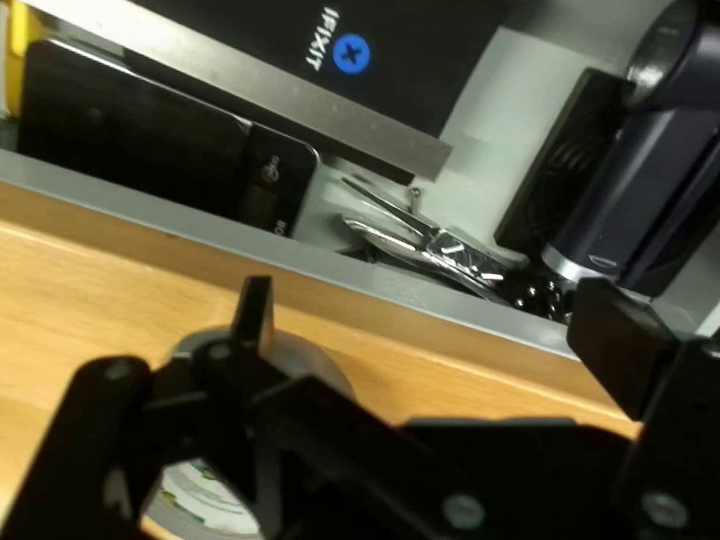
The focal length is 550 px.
Q: Is point <652, 336> more remote from the camera than point <675, 439>? True or false?
A: True
Q: what is the distance from camera to point <236, 326> minus the distance to point <83, 499>
Don't use digits.
A: Five centimetres
Q: I want to know how far point <355, 426> is from the camera. Don't use digits.
A: Nine centimetres
Q: What's the range from the camera to point <50, 481>? Don't use digits.
A: Eight centimetres
Q: Depth reading at point <109, 433>? Don't use digits.
A: Nine centimetres
Q: how far away is point <236, 326> from point <50, 481>
Don't use digits.
A: Five centimetres
